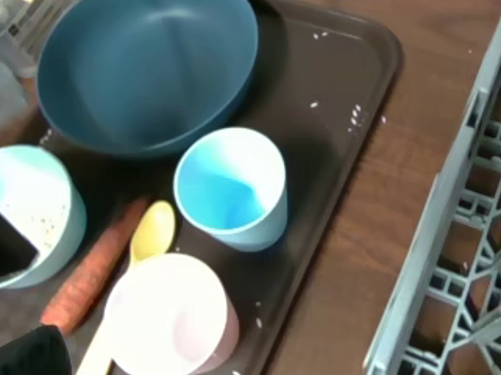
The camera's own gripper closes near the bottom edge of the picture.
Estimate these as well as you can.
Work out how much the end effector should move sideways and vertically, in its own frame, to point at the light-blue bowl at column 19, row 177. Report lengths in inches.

The sideways and vertical offset from the gripper's axis to the light-blue bowl at column 19, row 177 is 9.9in left and 4.2in down.

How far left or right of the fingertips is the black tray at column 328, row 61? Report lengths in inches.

To be in line with the black tray at column 328, row 61, the fingertips should slide 0.7in right.

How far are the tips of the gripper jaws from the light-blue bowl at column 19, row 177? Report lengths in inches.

Measured from the fingertips, the light-blue bowl at column 19, row 177 is 16.6in away.

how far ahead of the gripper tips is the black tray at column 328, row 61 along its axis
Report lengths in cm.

The approach-axis offset between the TCP and the black tray at column 328, row 61 is 40.6cm.

